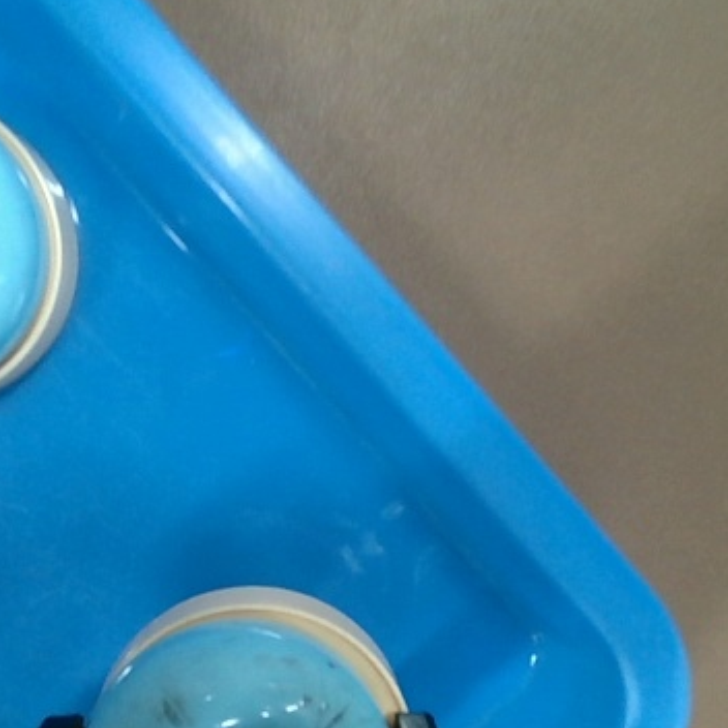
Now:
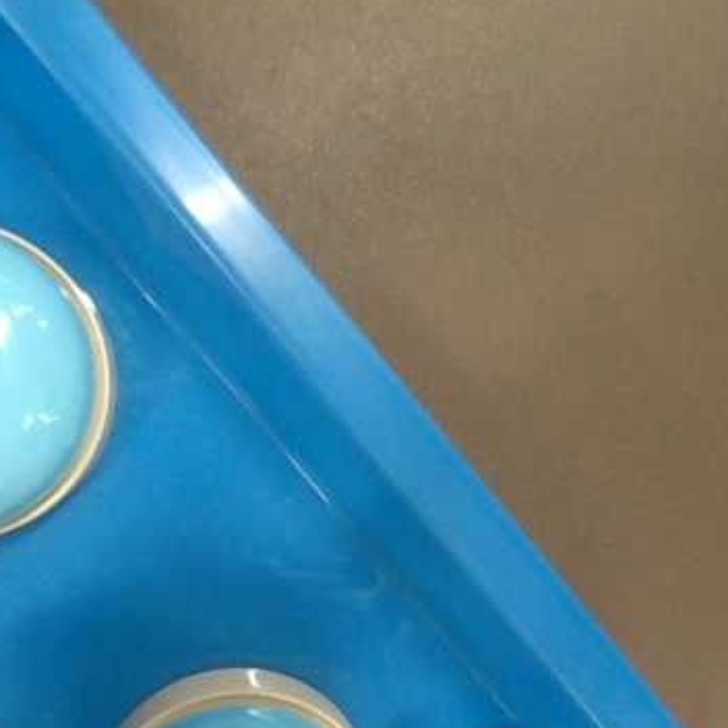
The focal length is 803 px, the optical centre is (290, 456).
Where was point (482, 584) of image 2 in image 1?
[438, 450]
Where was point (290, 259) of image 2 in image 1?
[230, 108]
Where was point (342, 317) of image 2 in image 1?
[285, 169]
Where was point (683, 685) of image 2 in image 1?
[685, 572]
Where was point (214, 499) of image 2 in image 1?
[185, 370]
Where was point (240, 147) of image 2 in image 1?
[205, 0]
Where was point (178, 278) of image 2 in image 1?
[131, 138]
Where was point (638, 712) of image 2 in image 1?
[606, 588]
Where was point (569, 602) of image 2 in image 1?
[532, 471]
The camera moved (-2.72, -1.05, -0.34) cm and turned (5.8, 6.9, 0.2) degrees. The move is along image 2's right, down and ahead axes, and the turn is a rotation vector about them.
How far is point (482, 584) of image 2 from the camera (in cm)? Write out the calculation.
Same point in image 1: (438, 450)
Lens distortion: small
Corrected for the turn = (438, 450) rotated by (-5.8, -6.9, -0.2) degrees = (340, 531)
Disparity in x = 340 - 482 = -142 px
Pixels from centre = 340 - 290 = 50 px
Depth = (focal length * move right - pixels from centre * move ahead) / disparity = (803 * (-2.72) - 50 * (-0.34)) / (-142) = (-2184.16 - (-17)) / (-142) = -2167.16 / (-142) = 15.3 cm
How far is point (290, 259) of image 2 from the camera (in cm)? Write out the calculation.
Same point in image 1: (230, 108)
Lens distortion: small
Corrected for the turn = (230, 108) rotated by (-5.8, -6.9, -0.2) degrees = (134, 197)
Disparity in x = 134 - 290 = -156 px
Pixels from centre = 134 - 290 = -156 px
Depth = (focal length * move right - pixels from centre * move ahead) / disparity = (803 * (-2.72) - (-156) * (-0.34)) / (-156) = (-2184.16 - 53.04) / (-156) = -2237.2 / (-156) = 14.3 cm
